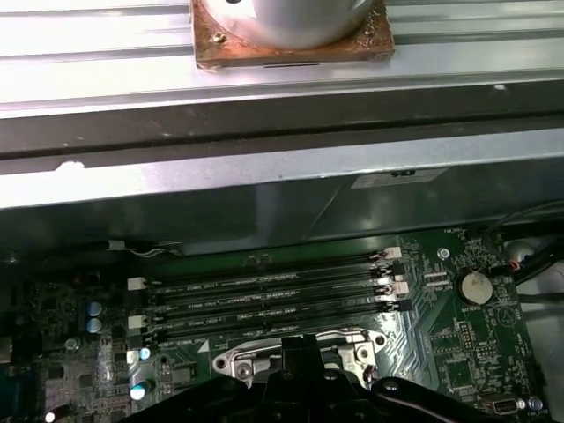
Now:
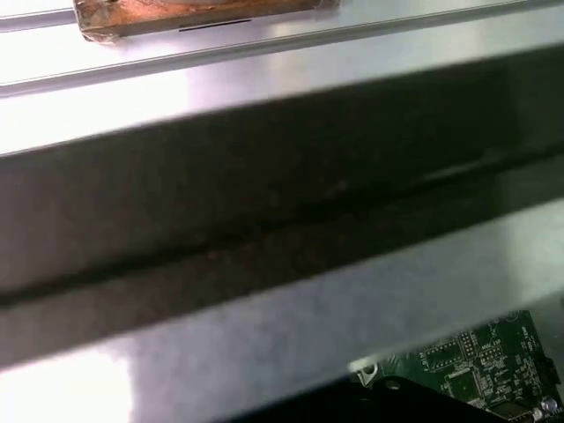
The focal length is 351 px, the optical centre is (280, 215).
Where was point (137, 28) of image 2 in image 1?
[235, 62]
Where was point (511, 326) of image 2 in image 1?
[507, 331]
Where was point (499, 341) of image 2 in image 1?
[495, 341]
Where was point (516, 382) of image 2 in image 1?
[507, 378]
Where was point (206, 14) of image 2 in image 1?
[287, 57]
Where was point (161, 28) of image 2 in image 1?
[252, 64]
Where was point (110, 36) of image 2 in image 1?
[215, 66]
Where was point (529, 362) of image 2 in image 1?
[520, 364]
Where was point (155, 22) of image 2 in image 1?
[248, 59]
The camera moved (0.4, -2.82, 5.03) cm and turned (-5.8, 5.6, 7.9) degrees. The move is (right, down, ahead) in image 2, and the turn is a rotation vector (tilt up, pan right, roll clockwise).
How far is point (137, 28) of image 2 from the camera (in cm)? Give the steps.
Match in image 1: (235, 62)
Lens distortion: small
With the camera's turn undone = (235, 62) rotated by (5.8, -5.6, -7.9) degrees = (172, 25)
Shift in x = 172 − 137 = 35 px
Pixels from centre = 172 − 280 = -108 px
Depth = (focal length × move right − pixels from centre × move ahead) / shift = (351 × 0.4 − (-108) × 5.03) / 35 = (140.4 − (-543.24)) / 35 = 683.64 / 35 = 19.5 cm
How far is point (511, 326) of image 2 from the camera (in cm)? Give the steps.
Match in image 1: (507, 331)
Lens distortion: small
With the camera's turn undone = (507, 331) rotated by (5.8, -5.6, -7.9) degrees = (467, 260)
Shift in y = 260 − 326 = -66 px
Pixels from centre = 260 − 215 = 45 px
Depth = (focal length × move down − pixels from centre × move ahead) / shift = (351 × (-2.82) − 45 × 5.03) / (-66) = (-989.82 − 226.35) / (-66) = -1216.17 / (-66) = 18.4 cm
